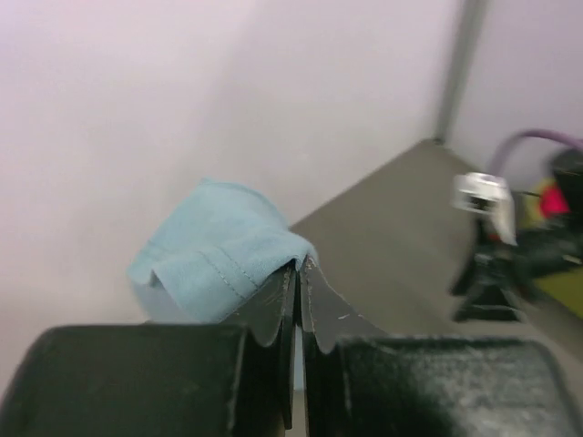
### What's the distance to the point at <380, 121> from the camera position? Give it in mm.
Maybe 767 millimetres.

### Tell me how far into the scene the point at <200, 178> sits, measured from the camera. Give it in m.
0.564 metres from the camera.

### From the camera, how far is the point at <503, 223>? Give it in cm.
That's 37.9 centimetres.

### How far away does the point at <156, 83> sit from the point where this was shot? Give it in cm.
Approximately 42.9 centimetres.

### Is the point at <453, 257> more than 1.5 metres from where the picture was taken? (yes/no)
no

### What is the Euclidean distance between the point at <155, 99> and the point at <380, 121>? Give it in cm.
roughly 48.8 centimetres

